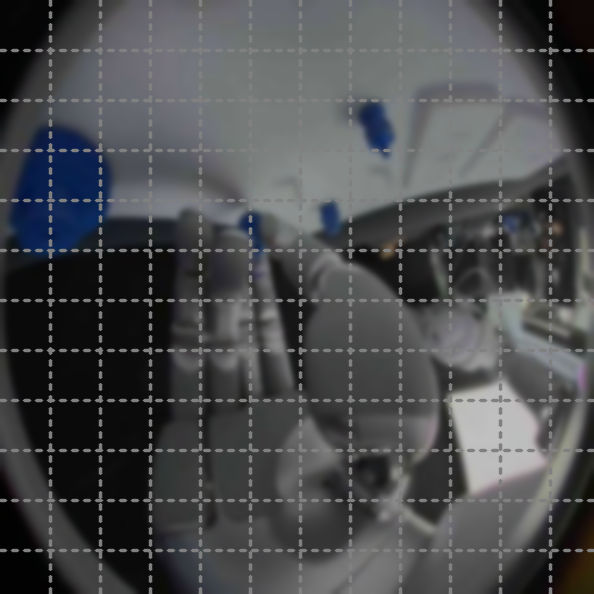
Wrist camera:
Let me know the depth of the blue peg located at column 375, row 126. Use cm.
5.3
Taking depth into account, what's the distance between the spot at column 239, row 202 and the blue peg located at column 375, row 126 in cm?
9.8
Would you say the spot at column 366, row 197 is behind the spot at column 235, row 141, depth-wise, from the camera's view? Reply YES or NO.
YES.
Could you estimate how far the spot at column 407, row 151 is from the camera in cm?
8.3
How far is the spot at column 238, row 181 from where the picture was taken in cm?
9.1
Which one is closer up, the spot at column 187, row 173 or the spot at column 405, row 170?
spot at column 187, row 173
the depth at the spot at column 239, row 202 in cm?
11.4
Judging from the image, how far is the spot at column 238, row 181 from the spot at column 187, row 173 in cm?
3.2
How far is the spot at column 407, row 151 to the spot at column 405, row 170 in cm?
2.9
